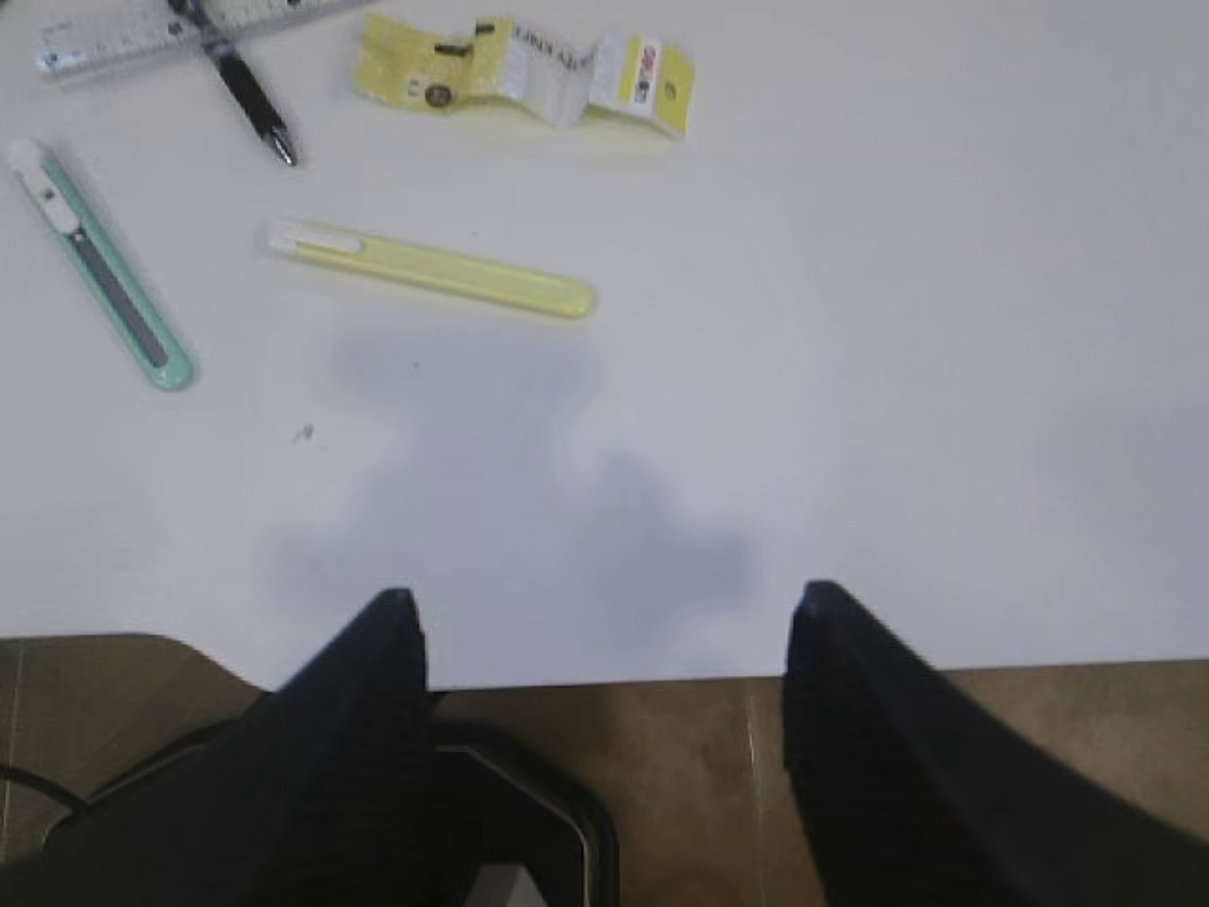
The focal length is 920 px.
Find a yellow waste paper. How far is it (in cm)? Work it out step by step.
Position in the image: (635, 74)
Edges: (364, 53), (692, 87)
Apparent size = √((692 - 364)² + (87 - 53)²) = 330 px
Actual size ≈ 13.8 cm
Depth = focal length × actual size / apparent size = 920 × 13.8 / 330 = 38.5 cm
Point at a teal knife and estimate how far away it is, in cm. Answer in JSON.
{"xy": [133, 312], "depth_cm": 36.1}
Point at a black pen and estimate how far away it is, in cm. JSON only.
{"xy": [246, 89], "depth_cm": 38.5}
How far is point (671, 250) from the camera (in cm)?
37.0
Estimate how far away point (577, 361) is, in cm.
35.9
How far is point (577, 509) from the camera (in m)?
0.344
